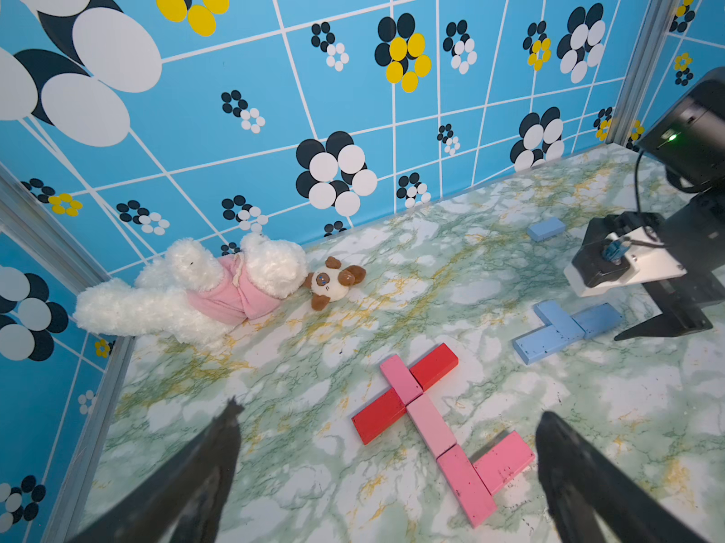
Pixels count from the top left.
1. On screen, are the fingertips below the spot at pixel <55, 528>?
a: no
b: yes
a
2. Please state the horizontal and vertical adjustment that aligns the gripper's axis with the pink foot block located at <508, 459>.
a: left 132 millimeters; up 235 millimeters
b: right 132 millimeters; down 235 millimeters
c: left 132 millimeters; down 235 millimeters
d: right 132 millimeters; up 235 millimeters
b
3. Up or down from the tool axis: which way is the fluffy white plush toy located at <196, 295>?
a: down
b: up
a
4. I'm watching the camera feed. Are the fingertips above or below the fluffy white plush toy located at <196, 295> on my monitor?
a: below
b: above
a
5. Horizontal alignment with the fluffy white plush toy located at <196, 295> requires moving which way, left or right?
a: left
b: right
a
